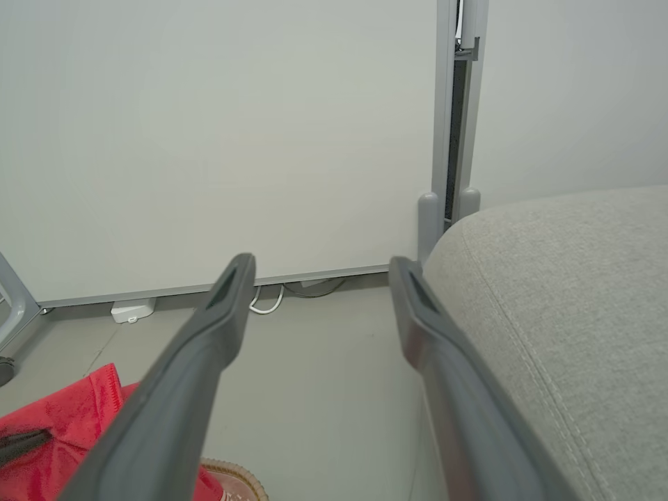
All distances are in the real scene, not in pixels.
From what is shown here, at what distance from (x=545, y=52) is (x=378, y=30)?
277 millimetres

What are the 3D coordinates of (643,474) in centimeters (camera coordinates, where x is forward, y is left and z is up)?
(15.6, -14.7, -10.7)

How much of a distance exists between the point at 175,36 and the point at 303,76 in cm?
20.7

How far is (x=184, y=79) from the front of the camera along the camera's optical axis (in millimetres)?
550

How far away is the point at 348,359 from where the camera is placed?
665mm

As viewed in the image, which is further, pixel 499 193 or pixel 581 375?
pixel 499 193

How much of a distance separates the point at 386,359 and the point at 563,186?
49.3 cm

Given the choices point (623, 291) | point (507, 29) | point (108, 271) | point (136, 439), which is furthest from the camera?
point (108, 271)

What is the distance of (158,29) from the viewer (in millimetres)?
510

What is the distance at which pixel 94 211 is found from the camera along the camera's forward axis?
26.46 inches

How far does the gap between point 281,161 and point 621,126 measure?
0.630 meters

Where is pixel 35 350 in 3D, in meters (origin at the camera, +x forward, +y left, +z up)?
(0.770, 0.714, -0.240)

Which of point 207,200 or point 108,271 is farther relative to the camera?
point 108,271

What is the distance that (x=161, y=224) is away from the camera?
0.693 m

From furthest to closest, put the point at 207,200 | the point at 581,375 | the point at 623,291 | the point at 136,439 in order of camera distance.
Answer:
the point at 207,200 → the point at 623,291 → the point at 581,375 → the point at 136,439

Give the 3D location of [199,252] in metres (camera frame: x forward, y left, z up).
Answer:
(0.735, 0.296, -0.005)

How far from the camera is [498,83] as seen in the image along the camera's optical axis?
0.572 meters

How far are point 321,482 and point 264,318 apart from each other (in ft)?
1.236

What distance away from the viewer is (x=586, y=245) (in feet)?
0.947

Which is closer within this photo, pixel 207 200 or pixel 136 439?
pixel 136 439

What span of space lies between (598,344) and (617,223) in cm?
15.6

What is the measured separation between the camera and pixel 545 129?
61.7 centimetres

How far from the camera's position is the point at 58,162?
0.614 meters
